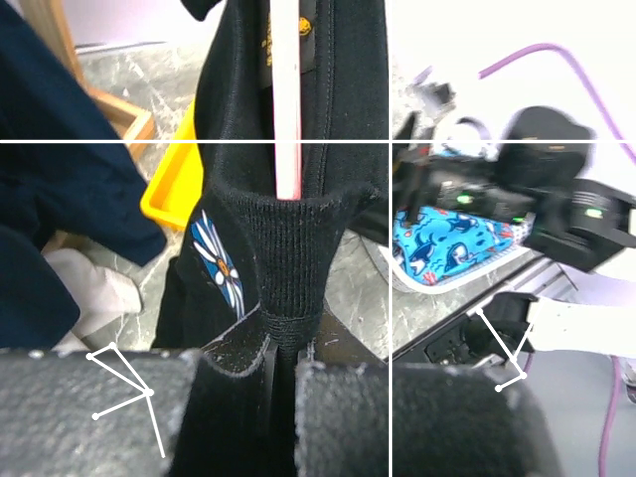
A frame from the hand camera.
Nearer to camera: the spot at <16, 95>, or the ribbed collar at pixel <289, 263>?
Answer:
the ribbed collar at pixel <289, 263>
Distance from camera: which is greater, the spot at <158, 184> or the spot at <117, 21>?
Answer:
the spot at <117, 21>
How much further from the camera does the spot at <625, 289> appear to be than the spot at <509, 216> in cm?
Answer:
about 33 cm
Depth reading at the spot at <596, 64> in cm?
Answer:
about 62 cm
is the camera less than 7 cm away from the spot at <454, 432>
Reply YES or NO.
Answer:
YES
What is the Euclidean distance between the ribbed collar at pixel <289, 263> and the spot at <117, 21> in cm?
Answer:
about 82 cm
